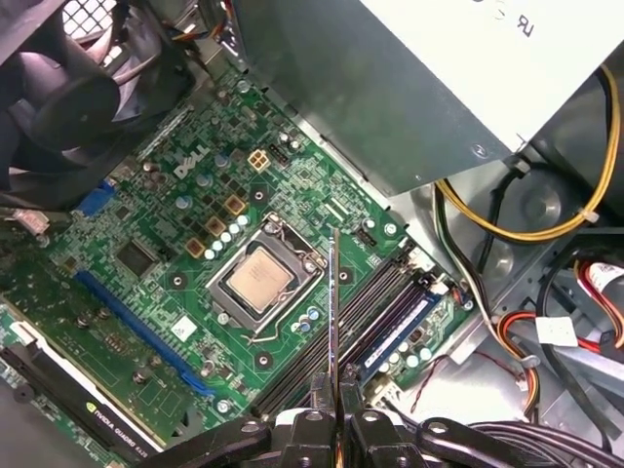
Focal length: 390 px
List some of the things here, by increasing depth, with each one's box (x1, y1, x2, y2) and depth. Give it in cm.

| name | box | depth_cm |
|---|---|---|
| black cooling fan | [0, 0, 193, 211] | 14.1 |
| black cable | [594, 66, 613, 134] | 18.1 |
| yellow cable | [573, 260, 624, 349] | 18.9 |
| black cable | [470, 422, 624, 468] | 19.5 |
| black cable | [480, 431, 572, 468] | 20.0 |
| yellow cable | [496, 320, 539, 412] | 22.7 |
| black cable | [433, 184, 491, 319] | 24.3 |
| green motherboard | [0, 69, 467, 448] | 24.8 |
| black cable | [476, 168, 524, 274] | 26.7 |

